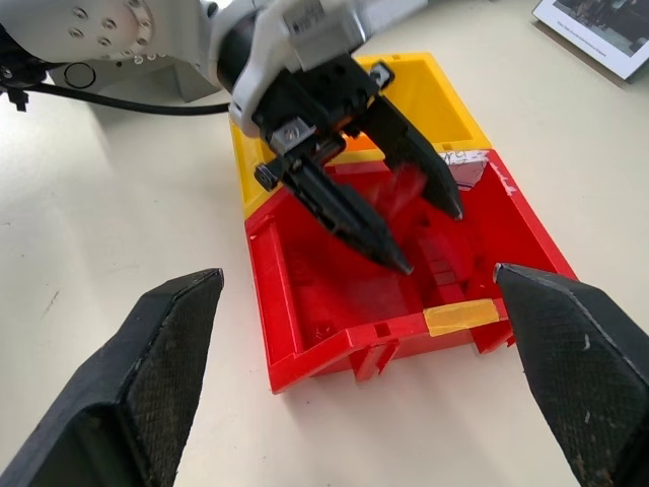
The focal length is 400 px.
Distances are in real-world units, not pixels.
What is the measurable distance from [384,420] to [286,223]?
125mm

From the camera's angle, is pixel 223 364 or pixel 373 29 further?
pixel 223 364

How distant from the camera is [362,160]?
0.229 metres

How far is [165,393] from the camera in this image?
0.069m

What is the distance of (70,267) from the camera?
261 millimetres

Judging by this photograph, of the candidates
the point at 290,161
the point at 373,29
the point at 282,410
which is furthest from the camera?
the point at 282,410

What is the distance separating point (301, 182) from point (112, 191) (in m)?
0.187

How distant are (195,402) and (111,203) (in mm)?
251

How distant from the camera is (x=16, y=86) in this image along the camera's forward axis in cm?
21.7

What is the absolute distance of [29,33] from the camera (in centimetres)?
19.3

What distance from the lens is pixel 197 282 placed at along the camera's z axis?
87 mm

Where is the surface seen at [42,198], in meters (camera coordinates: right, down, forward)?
(-0.201, -0.033, 0.288)

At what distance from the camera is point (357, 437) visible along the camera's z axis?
0.218 m

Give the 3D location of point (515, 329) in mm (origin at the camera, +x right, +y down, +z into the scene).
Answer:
(47, 20, 95)

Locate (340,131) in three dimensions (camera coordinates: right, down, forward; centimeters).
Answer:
(1.1, -5.5, 19.7)

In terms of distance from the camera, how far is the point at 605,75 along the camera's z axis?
460 mm

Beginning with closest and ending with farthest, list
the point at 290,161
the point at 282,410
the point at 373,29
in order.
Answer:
the point at 373,29
the point at 290,161
the point at 282,410

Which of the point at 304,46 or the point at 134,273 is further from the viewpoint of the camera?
the point at 134,273

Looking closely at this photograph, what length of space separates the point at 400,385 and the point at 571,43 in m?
0.479

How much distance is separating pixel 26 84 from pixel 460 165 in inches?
9.88

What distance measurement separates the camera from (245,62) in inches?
7.25

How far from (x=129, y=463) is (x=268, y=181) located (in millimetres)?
140

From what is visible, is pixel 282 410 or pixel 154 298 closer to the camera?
pixel 154 298
